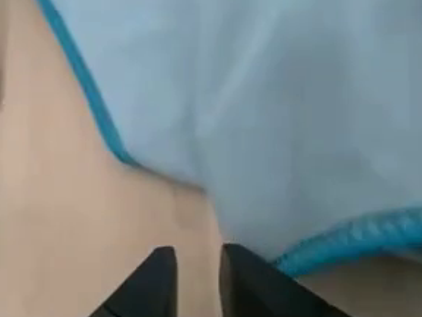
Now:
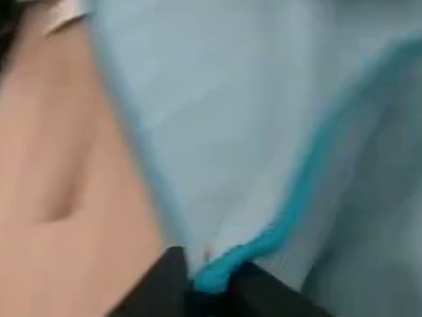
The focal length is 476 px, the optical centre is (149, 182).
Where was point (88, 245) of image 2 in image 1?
[21, 131]
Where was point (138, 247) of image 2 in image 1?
[67, 119]
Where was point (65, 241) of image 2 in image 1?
[0, 133]
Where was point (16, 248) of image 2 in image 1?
out of view
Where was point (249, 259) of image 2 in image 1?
on the gripper
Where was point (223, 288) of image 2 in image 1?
on the gripper
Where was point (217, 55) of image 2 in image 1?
out of view
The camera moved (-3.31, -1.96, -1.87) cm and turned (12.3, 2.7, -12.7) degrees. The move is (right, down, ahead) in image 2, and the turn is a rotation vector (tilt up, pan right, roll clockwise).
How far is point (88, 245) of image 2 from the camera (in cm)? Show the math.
In image 1: (21, 131)
Lens distortion: small
Without the rotation = (21, 131) rotated by (-12.3, -2.7, 12.7) degrees = (1, 203)
Shift in x = 1 - 88 = -87 px
Pixels from centre = 1 - 149 = -148 px
Depth = (focal length * move right - pixels from centre * move ahead) / shift = (476 * (-3.31) - (-148) * (-1.87)) / (-87) = (-1575.56 - 276.76) / (-87) = -1852.32 / (-87) = 21.3 cm
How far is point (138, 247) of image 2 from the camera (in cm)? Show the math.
In image 1: (67, 119)
Lens distortion: small
Without the rotation = (67, 119) rotated by (-12.3, -2.7, 12.7) degrees = (49, 202)
Shift in x = 49 - 138 = -89 px
Pixels from centre = 49 - 149 = -100 px
Depth = (focal length * move right - pixels from centre * move ahead) / shift = (476 * (-3.31) - (-100) * (-1.87)) / (-89) = (-1575.56 - 187) / (-89) = -1762.56 / (-89) = 19.8 cm
